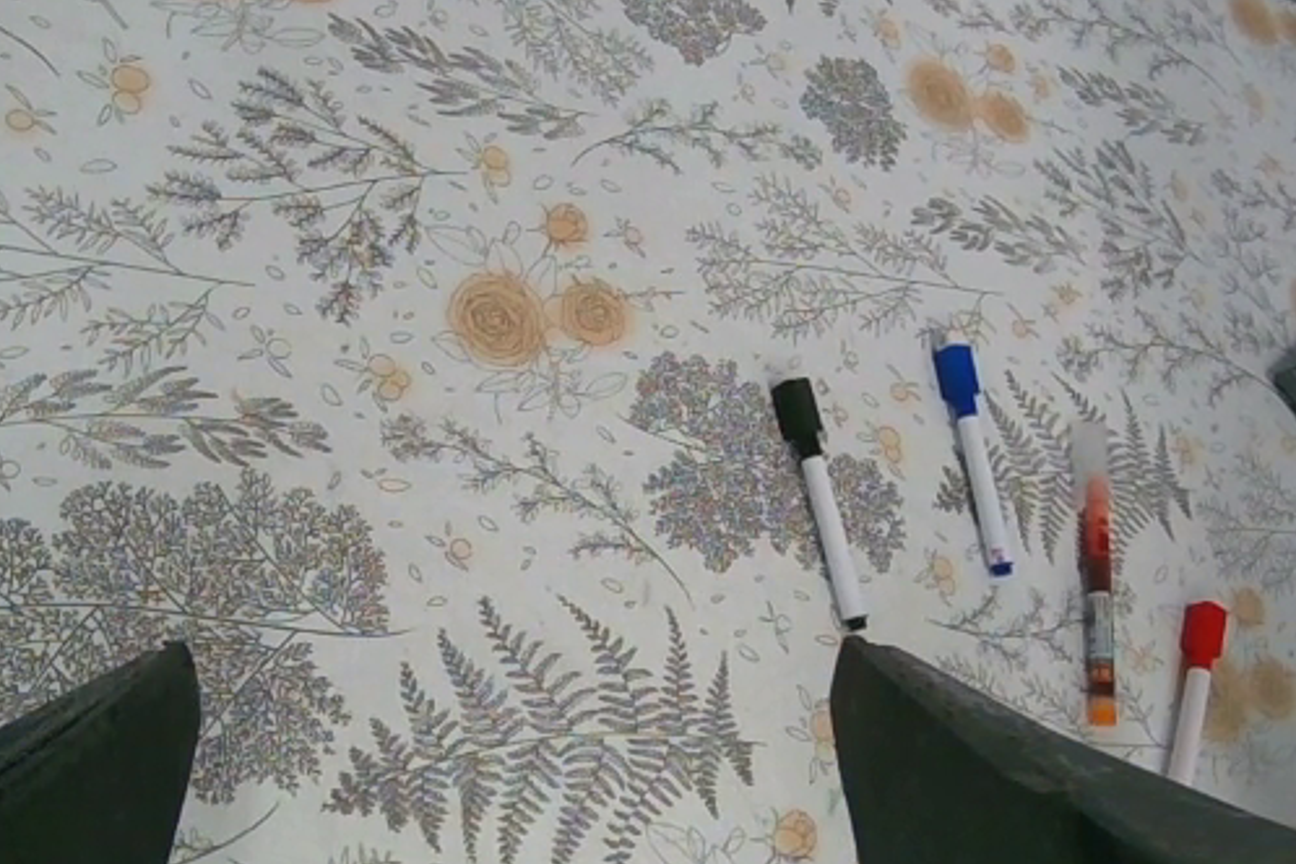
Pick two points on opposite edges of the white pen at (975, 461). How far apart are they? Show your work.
Real size ≈ 10.7 cm
Opposite edges: (949, 340), (1001, 576)
Size in pixels = √((1001 − 949)² + (576 − 340)²) = 242 px
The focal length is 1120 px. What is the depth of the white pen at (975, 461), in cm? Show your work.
Depth = focal length × real size / size in pixels = 1120 × 10.7 / 242 = 49.5 cm
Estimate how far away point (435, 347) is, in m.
0.412
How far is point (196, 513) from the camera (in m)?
0.364
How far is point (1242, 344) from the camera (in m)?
0.586
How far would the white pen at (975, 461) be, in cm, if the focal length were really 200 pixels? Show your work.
Depth = focal length × real size / size in pixels = 200 × 10.7 / 242 = 8.8 cm
